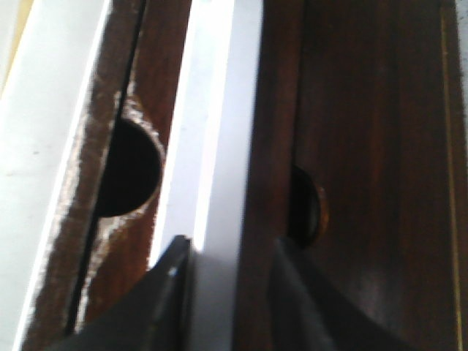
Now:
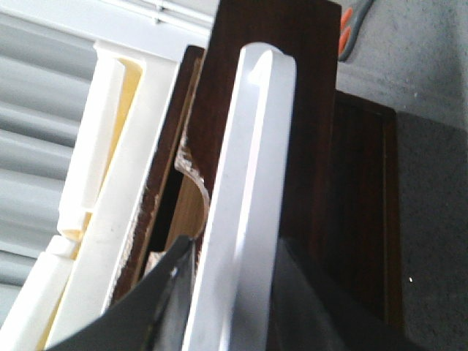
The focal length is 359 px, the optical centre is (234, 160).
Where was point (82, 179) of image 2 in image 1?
out of view
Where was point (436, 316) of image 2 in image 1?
out of view
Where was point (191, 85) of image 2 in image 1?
out of view
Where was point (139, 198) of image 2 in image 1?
[84, 96]
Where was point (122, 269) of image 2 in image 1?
[62, 222]
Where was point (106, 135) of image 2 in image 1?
out of view
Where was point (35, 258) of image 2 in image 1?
out of view
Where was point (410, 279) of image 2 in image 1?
out of view
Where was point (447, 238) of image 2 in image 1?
out of view
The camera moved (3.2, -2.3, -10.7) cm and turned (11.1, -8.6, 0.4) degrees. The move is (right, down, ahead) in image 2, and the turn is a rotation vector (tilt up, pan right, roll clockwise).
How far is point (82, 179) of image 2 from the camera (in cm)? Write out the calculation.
In image 1: out of view, so can't triangulate
Estimated depth ≈ 26.5 cm
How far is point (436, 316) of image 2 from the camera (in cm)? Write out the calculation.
In image 1: out of view, so can't triangulate
Estimated depth ≈ 24.2 cm
